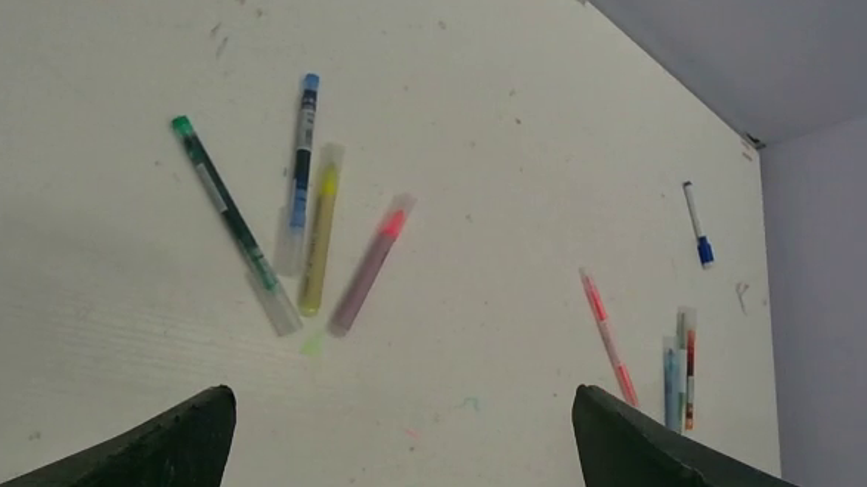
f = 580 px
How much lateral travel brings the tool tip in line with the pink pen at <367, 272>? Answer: Roughly 3.9 centimeters to the left.
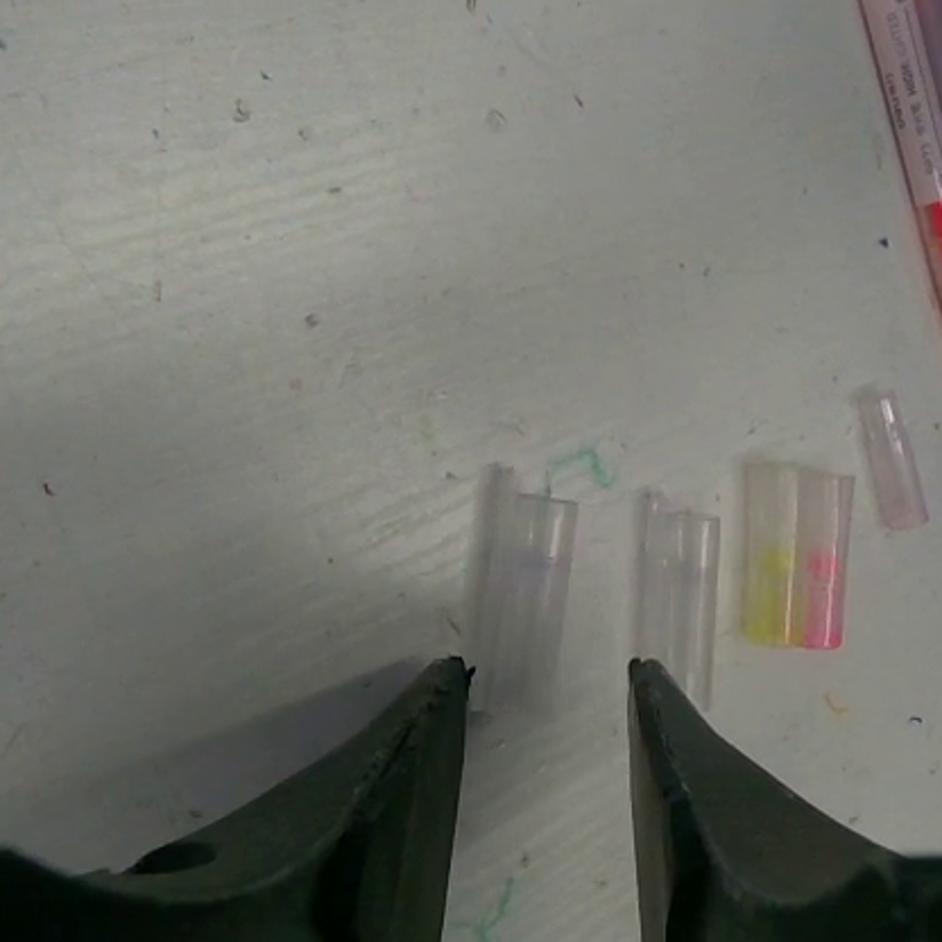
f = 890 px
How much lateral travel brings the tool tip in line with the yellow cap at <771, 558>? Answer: Roughly 4.6 centimeters to the right.
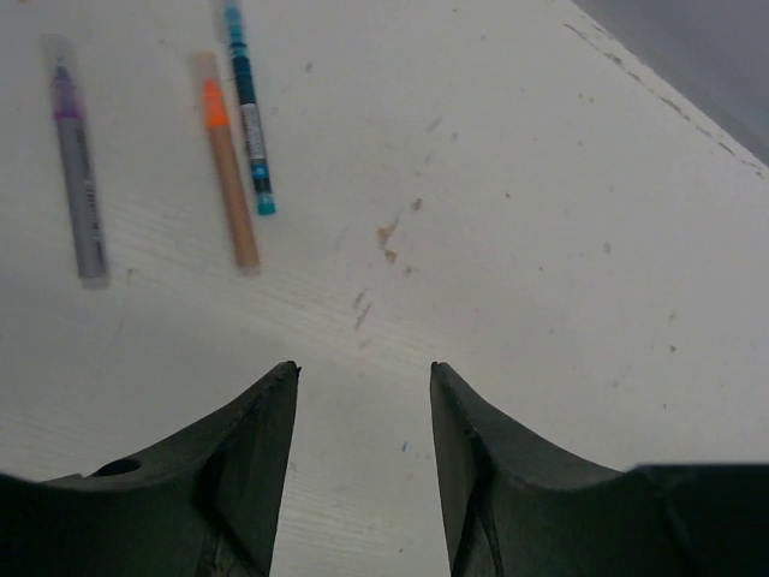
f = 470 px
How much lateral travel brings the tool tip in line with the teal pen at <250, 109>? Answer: Roughly 6.7 centimeters to the left.
